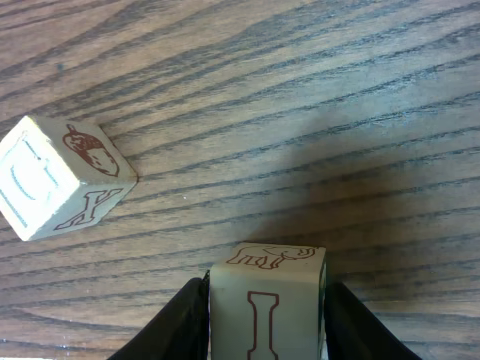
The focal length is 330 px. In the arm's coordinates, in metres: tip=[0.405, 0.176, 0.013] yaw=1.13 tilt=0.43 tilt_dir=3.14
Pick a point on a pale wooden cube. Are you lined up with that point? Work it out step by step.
Pale wooden cube: at (56, 175)
Going straight down, the gripper lands at: (274, 297)
Gap right in the picture ≈ -0.067 m
Gap up in the picture ≈ 0.036 m
Picture right, in the arm's axes = (cos(yaw), sin(yaw)) = (cos(1.13), sin(1.13)) = (0.427, 0.904)
Picture up, in the arm's axes = (-sin(yaw), cos(yaw)) = (-0.904, 0.427)
Move = gap right × picture right + gap up × picture up = -0.067 × (0.427, 0.904) + 0.036 × (-0.904, 0.427) = (-0.061, -0.045) m
New position = tip + move = (0.405, 0.176) + (-0.061, -0.045) = (0.344, 0.131) m
Distance to move = √((-0.061)² + (-0.045)²) = 0.076 m
Lined up (within 0.02 m)? 0.076 ≥ 0.02, so no
